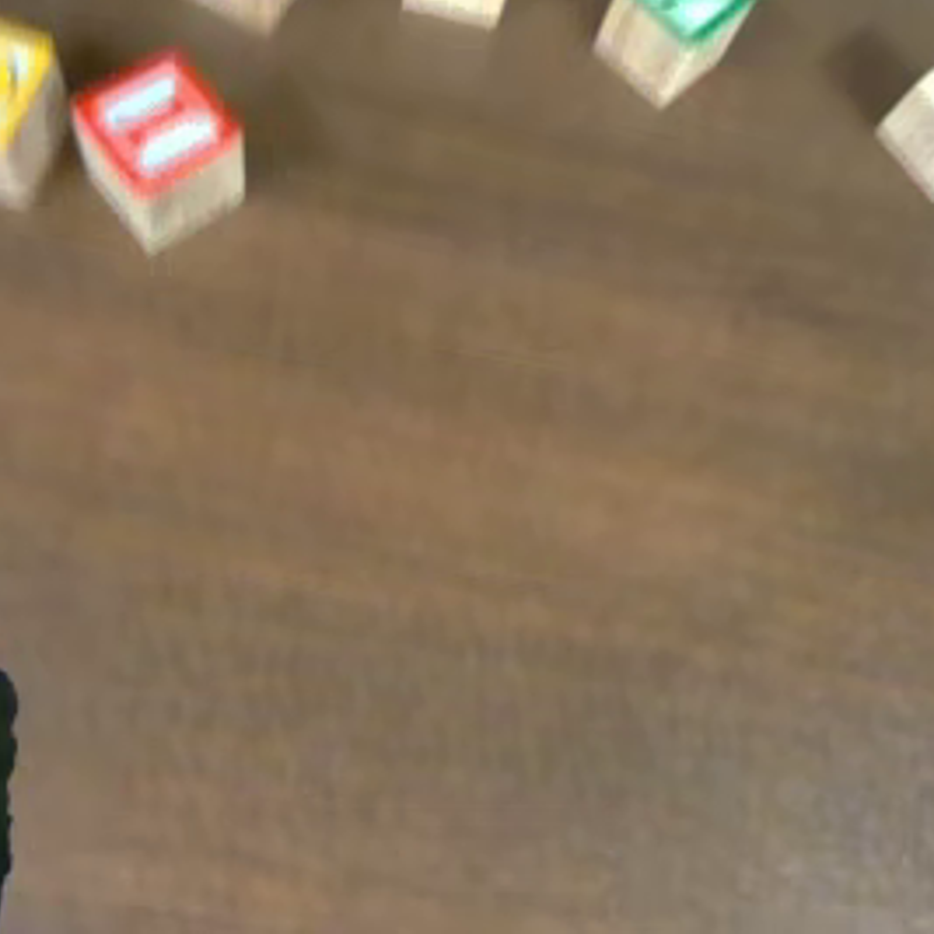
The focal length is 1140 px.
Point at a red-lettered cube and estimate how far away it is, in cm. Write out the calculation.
Pixel: (159, 131)
Opposite edges: (120, 77), (206, 221)
Span in the image = sqrt((206 - 120)**2 + (221 - 77)**2) = 168 px
Physical span ~ 4.1 cm
Depth = focal length * physical span / span in the image = 1140 * 4.1 / 168 = 27.8 cm
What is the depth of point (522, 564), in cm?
28.4
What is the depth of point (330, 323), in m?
0.297
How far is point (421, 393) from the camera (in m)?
0.295
